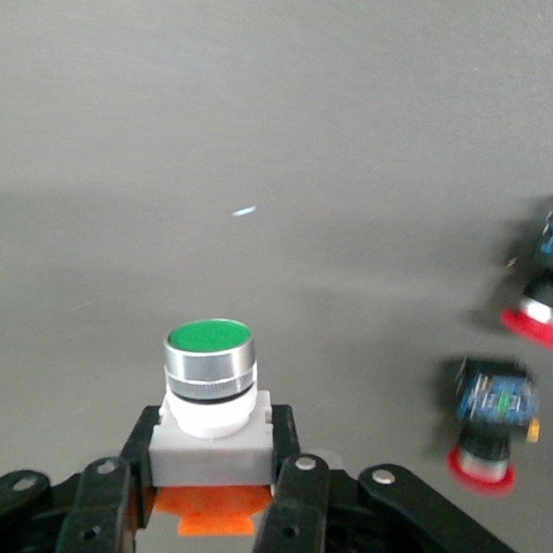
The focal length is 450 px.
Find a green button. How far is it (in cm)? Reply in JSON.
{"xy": [213, 334], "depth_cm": 13.1}
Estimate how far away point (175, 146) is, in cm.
25.7
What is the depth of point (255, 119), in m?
0.246
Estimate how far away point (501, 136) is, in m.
0.230
